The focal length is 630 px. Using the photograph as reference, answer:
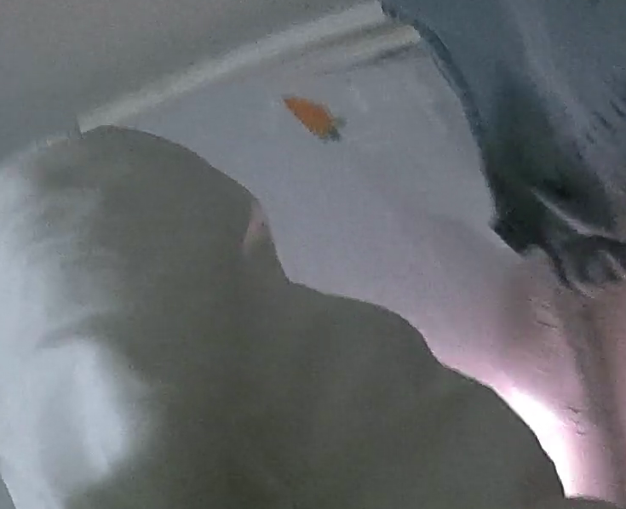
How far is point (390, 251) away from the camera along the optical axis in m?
0.620

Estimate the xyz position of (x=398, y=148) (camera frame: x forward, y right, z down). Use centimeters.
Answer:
(62.0, 8.4, -10.6)

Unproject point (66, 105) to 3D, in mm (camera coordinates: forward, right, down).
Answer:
(615, -245, -163)

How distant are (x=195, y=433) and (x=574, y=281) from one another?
398mm

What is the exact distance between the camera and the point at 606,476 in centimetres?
59.6

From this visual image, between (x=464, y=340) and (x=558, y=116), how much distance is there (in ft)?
0.953

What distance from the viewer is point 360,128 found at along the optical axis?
2.040 feet

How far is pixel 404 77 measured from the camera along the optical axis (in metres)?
0.618

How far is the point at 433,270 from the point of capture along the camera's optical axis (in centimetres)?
61.7

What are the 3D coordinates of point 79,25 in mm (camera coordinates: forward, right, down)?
(494, -187, -204)

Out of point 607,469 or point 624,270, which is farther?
point 607,469

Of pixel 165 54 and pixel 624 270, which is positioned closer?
pixel 624 270

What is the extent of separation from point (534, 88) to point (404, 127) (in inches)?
8.82

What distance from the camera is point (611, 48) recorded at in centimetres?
25.4

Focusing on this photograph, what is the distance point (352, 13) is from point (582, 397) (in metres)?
0.449

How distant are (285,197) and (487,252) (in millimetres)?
204

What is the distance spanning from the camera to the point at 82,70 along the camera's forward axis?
1.859ft

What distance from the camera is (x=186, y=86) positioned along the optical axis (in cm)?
63.4

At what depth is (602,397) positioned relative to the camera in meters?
0.602

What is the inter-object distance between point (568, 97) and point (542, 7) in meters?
0.063
